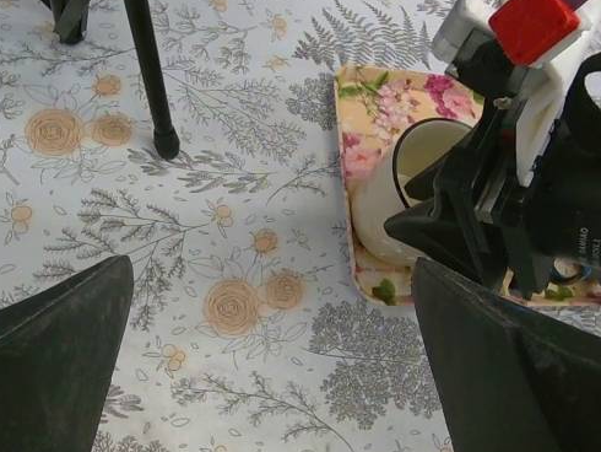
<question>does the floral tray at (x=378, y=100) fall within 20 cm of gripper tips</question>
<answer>no</answer>
